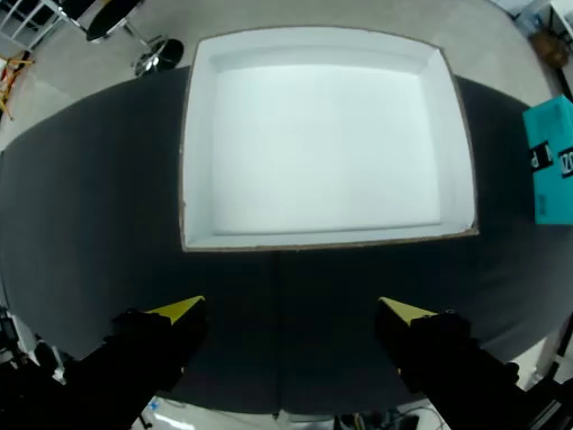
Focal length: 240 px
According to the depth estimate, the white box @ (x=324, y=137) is 0.346 m from the camera.
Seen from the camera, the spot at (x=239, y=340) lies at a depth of 0.354 m.
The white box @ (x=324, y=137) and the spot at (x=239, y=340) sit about 0.355 m from each other.
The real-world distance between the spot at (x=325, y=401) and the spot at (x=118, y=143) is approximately 0.634 m.
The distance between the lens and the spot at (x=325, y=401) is 0.351 m.
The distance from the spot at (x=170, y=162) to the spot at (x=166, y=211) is 0.080 m.
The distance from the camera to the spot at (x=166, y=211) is 0.356 m.
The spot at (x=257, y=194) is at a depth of 0.350 m.
